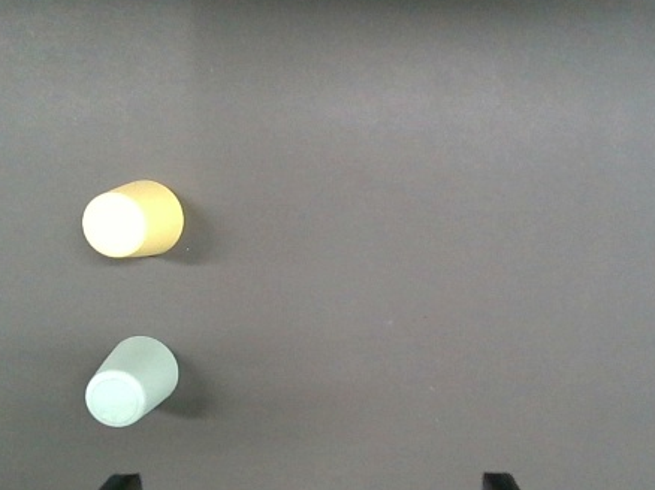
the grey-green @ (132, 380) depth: 53.1 cm
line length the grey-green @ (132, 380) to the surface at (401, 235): 29.8 cm
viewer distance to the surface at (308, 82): 57.9 cm
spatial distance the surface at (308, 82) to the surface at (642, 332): 43.9 cm
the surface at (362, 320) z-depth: 60.8 cm
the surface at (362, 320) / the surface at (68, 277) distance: 30.9 cm
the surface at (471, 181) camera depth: 59.1 cm
